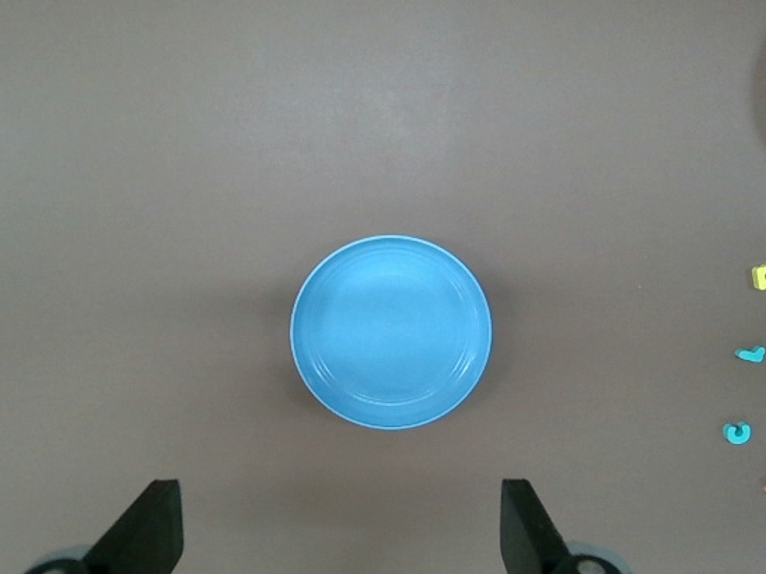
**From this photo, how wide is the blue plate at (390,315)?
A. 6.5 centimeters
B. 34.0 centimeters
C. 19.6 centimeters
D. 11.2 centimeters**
C.

